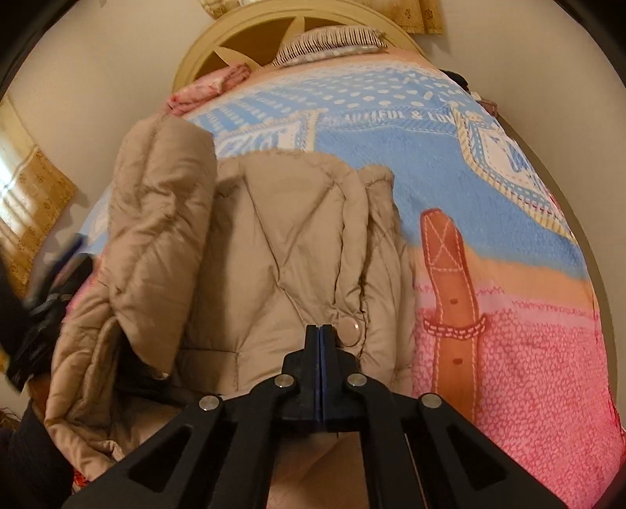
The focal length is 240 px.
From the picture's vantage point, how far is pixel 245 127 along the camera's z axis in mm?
487

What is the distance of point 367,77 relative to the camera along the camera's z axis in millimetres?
527

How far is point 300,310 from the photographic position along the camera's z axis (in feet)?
0.46

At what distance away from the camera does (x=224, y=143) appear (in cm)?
46.5

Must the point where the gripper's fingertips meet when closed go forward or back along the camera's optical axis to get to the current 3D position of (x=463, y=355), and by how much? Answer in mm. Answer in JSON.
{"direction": "forward", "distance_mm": 23}

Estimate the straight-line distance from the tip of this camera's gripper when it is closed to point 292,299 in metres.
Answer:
0.03

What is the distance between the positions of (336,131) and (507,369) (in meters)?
0.41

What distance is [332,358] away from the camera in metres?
0.09

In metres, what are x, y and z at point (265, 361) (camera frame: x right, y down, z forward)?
(-0.030, 0.053, 0.133)

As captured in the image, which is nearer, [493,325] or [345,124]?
[493,325]

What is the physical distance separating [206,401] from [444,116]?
0.50m

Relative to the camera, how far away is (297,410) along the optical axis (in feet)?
0.22

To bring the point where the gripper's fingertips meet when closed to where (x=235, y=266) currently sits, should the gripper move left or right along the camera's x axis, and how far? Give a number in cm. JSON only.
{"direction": "left", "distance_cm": 5.9}

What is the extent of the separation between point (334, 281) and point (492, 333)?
0.471 ft

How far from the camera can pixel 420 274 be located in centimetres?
19.4

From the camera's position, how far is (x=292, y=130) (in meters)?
0.41

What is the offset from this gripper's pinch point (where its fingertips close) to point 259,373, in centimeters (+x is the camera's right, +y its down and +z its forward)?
(-3.5, 2.4, 0.2)

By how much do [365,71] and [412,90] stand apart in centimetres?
28.0

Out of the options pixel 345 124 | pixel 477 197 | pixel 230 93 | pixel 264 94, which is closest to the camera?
pixel 477 197

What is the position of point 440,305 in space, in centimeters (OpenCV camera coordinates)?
(9.8, 2.8, 17.5)

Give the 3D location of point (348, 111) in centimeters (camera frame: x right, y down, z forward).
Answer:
(6.1, -31.7, 40.4)

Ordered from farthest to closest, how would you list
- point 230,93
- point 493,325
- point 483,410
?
point 230,93 > point 493,325 > point 483,410

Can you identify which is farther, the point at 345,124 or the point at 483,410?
the point at 345,124

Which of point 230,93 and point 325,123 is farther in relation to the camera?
point 230,93

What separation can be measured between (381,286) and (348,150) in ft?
0.89

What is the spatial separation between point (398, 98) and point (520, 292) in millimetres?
454

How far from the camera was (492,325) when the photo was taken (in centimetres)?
15.9
